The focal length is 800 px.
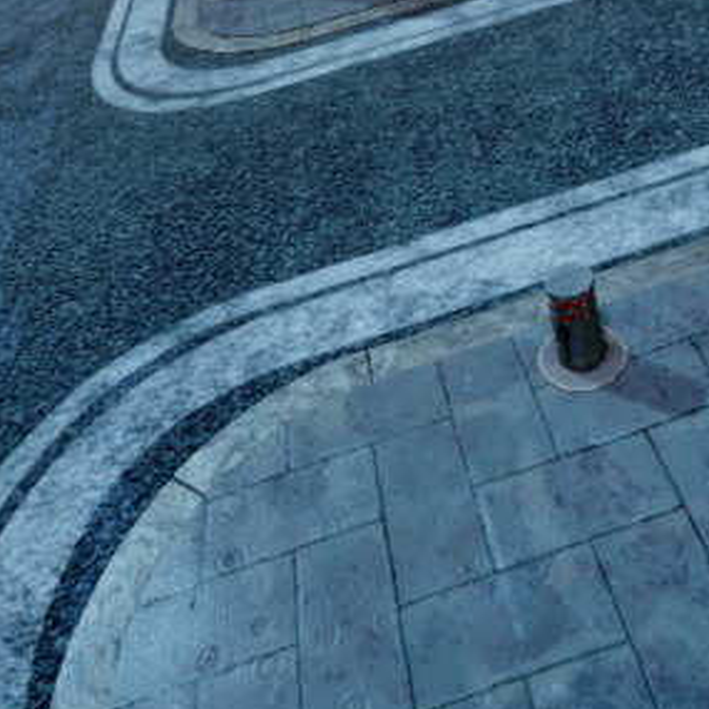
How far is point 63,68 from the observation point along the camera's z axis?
891 cm

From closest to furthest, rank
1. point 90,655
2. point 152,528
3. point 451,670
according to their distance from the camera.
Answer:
point 451,670 → point 90,655 → point 152,528

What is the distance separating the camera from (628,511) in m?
3.40

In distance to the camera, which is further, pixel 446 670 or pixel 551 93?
pixel 551 93

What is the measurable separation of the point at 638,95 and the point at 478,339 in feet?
8.37

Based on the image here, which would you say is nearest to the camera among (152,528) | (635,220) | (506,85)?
(152,528)

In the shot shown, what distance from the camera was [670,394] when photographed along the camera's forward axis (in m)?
3.68

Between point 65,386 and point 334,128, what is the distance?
2.76 meters

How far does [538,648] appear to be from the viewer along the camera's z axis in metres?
3.19

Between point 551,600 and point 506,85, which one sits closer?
point 551,600

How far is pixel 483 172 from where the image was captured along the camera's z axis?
537cm

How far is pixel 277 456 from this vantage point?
167 inches

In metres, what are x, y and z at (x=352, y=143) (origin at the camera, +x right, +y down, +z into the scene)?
(-0.01, -1.68, 6.15)

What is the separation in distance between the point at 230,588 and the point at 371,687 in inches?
32.4

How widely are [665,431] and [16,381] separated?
3.87 metres

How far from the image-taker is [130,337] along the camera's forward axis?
5.33 m

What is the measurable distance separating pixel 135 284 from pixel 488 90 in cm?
301

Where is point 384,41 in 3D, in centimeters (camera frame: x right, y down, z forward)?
(28, -300, 725)

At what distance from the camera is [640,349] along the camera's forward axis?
390 cm

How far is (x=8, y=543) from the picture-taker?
451 cm

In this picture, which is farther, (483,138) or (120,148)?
(120,148)

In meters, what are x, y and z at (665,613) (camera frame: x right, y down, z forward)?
(1.20, 0.96, 3.09)

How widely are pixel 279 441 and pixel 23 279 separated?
2.88 metres
